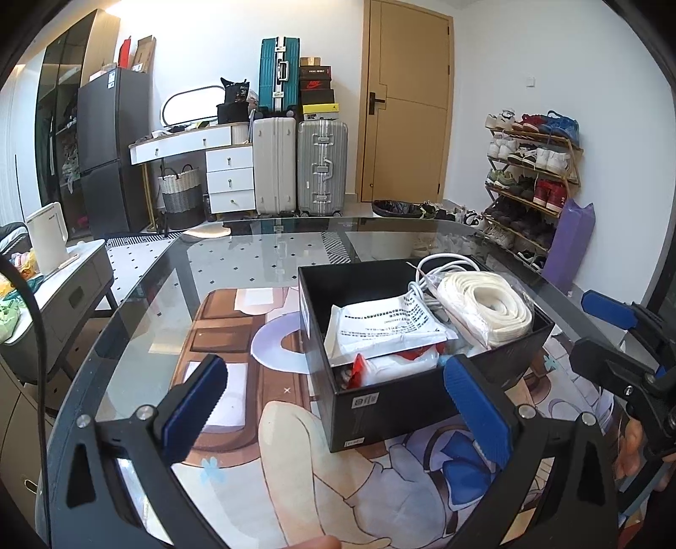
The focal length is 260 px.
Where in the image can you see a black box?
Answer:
column 372, row 405
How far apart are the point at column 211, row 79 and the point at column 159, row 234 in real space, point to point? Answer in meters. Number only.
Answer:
1.34
